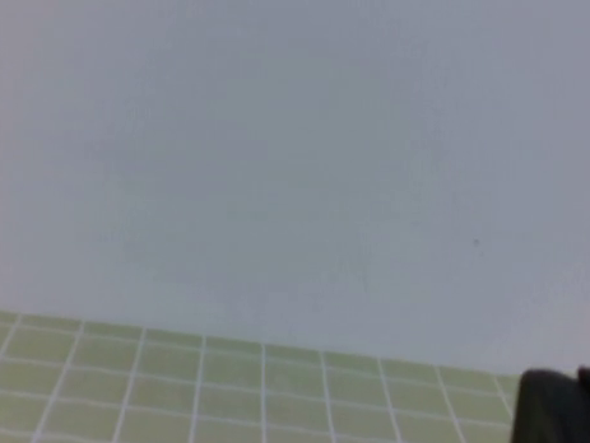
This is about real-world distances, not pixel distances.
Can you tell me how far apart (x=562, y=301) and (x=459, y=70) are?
20.8 centimetres

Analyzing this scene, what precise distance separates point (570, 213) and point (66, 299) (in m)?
0.39

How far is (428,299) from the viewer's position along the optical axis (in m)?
0.61

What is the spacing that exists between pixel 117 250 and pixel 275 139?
14.9 cm

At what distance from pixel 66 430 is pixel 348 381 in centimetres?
21.4

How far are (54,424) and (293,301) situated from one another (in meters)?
0.20

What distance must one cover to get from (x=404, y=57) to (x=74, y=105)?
0.23 meters

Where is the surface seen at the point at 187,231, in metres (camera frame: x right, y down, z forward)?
(-0.081, 0.007, 0.573)

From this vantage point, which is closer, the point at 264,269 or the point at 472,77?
the point at 472,77

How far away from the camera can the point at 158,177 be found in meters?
0.55

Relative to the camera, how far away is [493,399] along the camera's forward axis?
60.3 centimetres

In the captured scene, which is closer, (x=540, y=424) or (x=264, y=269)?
(x=540, y=424)

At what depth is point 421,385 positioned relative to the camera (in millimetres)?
601

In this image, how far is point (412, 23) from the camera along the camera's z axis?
0.52 metres

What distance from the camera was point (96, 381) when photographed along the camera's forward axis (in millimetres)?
528

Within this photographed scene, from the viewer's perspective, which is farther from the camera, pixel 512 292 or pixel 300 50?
pixel 512 292

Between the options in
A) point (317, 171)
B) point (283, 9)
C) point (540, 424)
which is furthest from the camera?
point (317, 171)

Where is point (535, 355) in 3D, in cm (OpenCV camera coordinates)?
(19.3, 10.8, 63.2)

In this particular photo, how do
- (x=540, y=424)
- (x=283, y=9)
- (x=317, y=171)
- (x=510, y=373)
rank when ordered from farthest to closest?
(x=510, y=373)
(x=317, y=171)
(x=283, y=9)
(x=540, y=424)

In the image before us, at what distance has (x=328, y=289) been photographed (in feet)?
1.96

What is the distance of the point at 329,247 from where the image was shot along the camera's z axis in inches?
22.99

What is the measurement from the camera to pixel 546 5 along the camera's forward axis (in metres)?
0.52

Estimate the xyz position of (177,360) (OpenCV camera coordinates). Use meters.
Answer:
(-0.087, 0.104, 0.570)
